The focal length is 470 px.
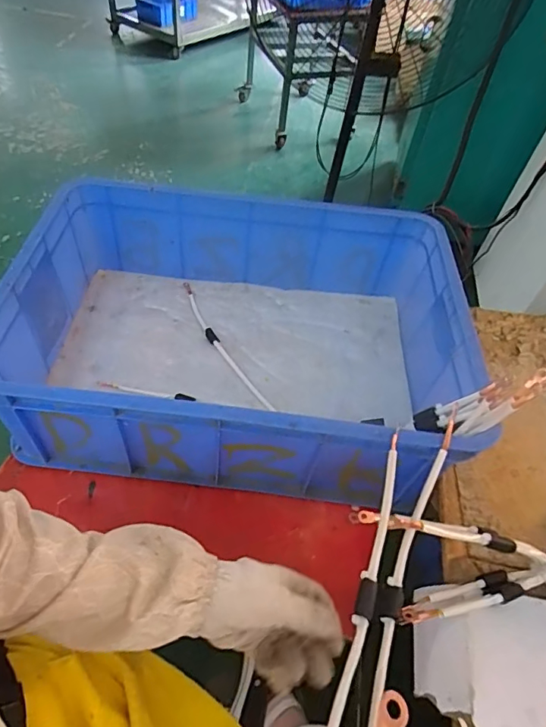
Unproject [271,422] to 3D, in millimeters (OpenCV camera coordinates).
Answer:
(-2, 62, 503)

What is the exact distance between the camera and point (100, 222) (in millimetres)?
781

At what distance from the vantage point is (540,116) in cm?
176.6

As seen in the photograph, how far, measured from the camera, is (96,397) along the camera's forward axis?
0.493 m

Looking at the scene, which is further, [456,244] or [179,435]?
[456,244]

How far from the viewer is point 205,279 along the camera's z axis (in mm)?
870

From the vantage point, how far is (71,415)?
21.24 inches

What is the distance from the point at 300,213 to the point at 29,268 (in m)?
0.421

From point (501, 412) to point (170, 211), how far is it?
1.846 feet

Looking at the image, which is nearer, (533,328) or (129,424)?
(129,424)

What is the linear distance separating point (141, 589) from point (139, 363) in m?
0.420

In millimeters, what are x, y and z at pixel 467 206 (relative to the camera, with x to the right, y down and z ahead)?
(846, -694, 2095)

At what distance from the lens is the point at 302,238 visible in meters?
0.799

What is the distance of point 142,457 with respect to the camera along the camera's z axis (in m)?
0.619

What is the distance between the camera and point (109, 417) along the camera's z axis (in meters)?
0.522

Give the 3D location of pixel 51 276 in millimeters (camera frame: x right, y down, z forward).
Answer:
(-328, -130, 663)

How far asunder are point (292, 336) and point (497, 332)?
34.1 cm

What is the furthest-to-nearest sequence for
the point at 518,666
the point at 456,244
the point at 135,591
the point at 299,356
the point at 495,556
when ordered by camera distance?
the point at 456,244
the point at 299,356
the point at 495,556
the point at 518,666
the point at 135,591

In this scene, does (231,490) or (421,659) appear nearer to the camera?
(421,659)

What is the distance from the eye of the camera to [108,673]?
1.370 ft

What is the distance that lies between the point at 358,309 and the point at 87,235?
1.661ft

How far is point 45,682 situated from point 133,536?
12.9cm

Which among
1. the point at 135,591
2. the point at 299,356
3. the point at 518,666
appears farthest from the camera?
the point at 299,356
